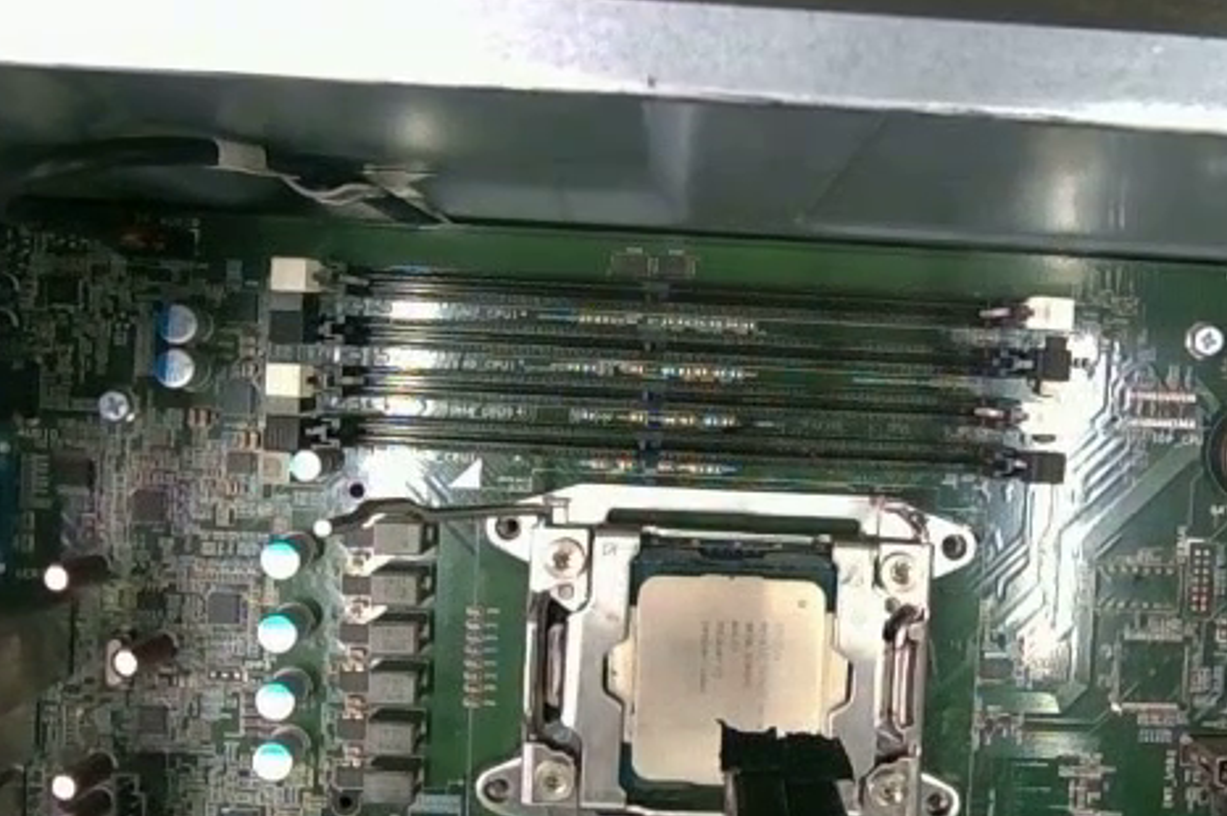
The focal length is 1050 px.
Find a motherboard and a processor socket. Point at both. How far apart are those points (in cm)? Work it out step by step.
Motherboard: at (414, 538), depth ≈ 21.5 cm
Processor socket: at (688, 609), depth ≈ 21.5 cm
Gap across the image ≈ 5.8 cm
Depth gap = 21.5 − 21.5 = 0.0 cm
Total distance = √(gap across the image² + depth gap²) = √(5.8² + 0.0²) = 5.8 cm
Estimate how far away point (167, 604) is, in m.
0.22
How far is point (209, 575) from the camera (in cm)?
21.9
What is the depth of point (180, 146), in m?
0.17
